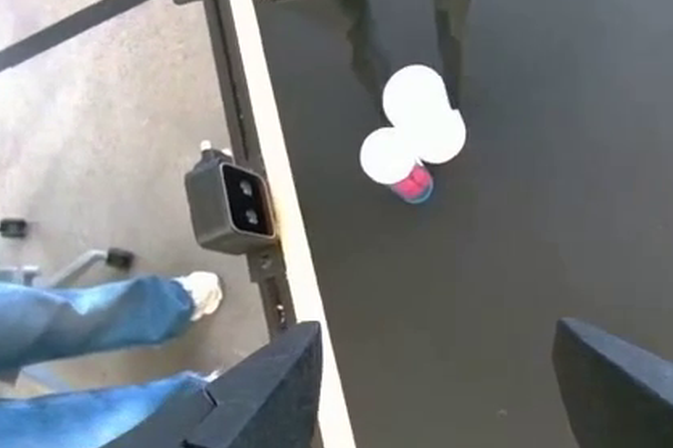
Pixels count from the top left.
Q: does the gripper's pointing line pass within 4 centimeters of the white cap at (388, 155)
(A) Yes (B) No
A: A
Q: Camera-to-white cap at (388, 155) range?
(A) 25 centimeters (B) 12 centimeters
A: A
